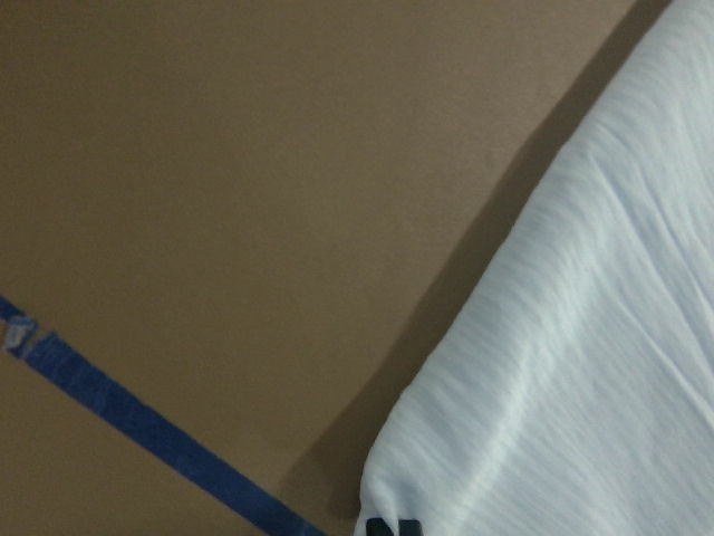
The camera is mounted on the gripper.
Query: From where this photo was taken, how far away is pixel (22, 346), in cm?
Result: 13.2 cm.
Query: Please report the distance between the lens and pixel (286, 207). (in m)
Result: 0.150 m.
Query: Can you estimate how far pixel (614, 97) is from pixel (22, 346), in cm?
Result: 19.8 cm.
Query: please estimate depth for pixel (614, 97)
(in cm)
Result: 18.0 cm.
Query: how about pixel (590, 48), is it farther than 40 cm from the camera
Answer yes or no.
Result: No.
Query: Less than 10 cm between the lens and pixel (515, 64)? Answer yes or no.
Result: No.
